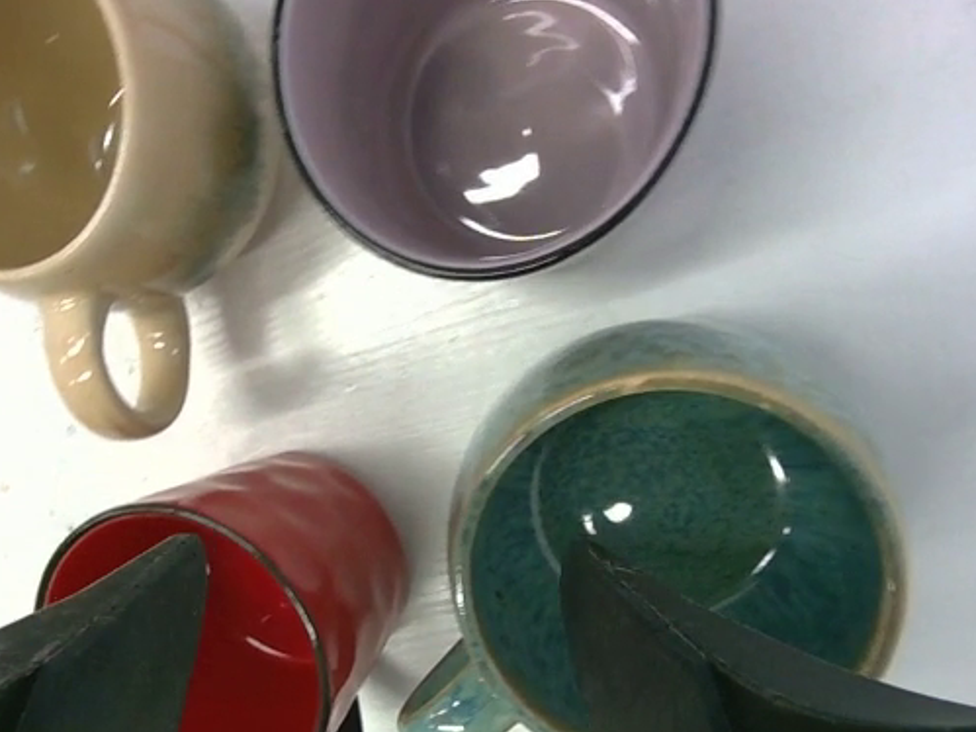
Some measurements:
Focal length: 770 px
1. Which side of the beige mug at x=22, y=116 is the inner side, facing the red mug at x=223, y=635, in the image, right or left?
Right.
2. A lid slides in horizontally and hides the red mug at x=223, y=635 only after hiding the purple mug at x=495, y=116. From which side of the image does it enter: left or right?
Right.
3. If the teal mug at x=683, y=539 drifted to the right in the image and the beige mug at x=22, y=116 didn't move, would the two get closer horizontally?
No.
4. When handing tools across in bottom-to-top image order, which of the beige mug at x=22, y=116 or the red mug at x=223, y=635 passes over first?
The red mug.
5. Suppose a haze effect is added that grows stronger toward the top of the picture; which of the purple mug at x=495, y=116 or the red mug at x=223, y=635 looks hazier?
The purple mug.
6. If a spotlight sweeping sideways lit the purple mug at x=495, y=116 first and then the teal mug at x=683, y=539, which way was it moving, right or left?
Right.
